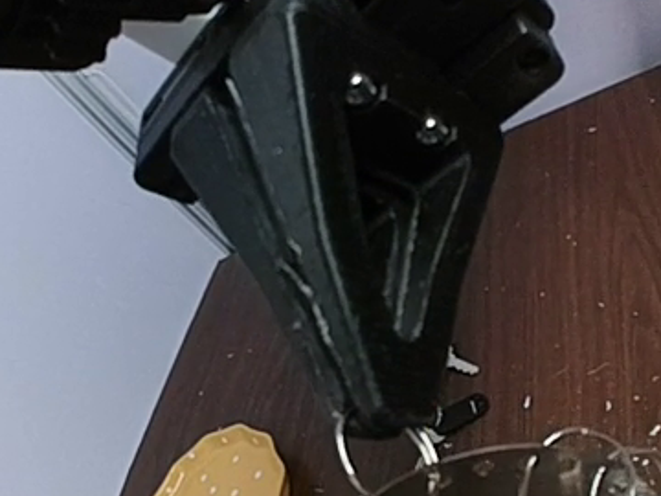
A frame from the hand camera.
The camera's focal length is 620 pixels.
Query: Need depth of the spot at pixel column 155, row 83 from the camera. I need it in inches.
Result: Roughly 32.7 inches
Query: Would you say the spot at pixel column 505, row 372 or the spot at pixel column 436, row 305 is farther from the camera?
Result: The spot at pixel column 505, row 372
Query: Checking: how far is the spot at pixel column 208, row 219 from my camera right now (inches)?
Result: Roughly 37.9 inches
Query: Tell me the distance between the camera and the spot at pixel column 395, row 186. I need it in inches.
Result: Roughly 5.5 inches
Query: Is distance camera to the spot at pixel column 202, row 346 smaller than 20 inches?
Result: No
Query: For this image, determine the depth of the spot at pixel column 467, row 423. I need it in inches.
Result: Roughly 17.5 inches
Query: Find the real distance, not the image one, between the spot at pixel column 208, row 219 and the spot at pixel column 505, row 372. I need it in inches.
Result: Roughly 24.4 inches
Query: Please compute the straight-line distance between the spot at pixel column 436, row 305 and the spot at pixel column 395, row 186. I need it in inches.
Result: Roughly 1.4 inches
